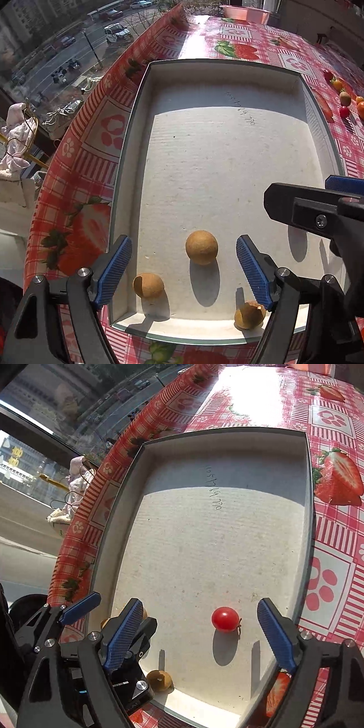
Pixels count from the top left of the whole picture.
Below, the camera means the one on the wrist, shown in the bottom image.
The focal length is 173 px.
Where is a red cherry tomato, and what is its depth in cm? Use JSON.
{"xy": [225, 619], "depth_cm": 12.7}
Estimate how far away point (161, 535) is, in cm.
18.9
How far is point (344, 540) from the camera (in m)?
0.116
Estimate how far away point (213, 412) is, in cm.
21.9
